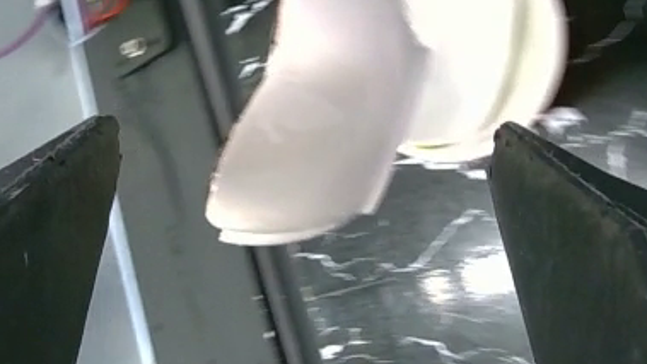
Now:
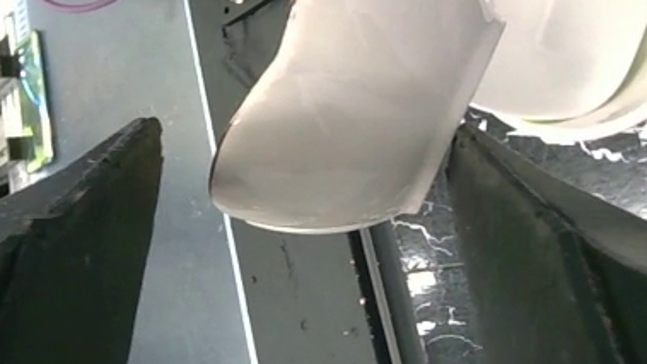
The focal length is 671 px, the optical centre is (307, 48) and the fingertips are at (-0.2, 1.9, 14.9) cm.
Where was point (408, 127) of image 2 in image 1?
[367, 139]
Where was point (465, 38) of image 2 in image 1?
[403, 63]
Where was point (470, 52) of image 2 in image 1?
[407, 74]
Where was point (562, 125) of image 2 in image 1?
[448, 149]
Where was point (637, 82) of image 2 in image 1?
[503, 109]
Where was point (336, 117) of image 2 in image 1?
[315, 129]
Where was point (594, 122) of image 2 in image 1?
[472, 144]
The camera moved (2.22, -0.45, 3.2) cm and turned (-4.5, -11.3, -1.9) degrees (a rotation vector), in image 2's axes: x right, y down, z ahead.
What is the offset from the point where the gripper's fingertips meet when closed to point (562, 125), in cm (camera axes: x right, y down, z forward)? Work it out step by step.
Match in image 1: (448, 149)
Lens distortion: small, but the point shifts too little to triangulate reliably
Estimated depth ≈ 28.6 cm
Right of the camera = (x - centre x) × depth / focal length = (562 - 307) × 28.6 / 671 = 10.9 cm
Down from the camera = (y - centre y) × depth / focal length = (125 - 48) × 28.6 / 671 = 3.3 cm
From the fingertips = (right, down, depth) - fingertips = (10.9, 3.3, 28.6) - (-0.2, 1.9, 14.9) = (11.1, 1.4, 13.7) cm
Between the fingers? no
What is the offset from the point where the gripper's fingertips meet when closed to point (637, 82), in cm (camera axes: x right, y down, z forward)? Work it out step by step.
Match in image 1: (503, 109)
Lens distortion: small, but the point shifts too little to triangulate reliably
Estimated depth ≈ 26.5 cm
Right of the camera ≈ 13.2 cm
Down from the camera ≈ 1.4 cm
From the fingertips = (right, down, depth) - fingertips = (13.2, 1.4, 26.5) - (-0.2, 1.9, 14.9) = (13.4, -0.5, 11.6) cm
Between the fingers? no
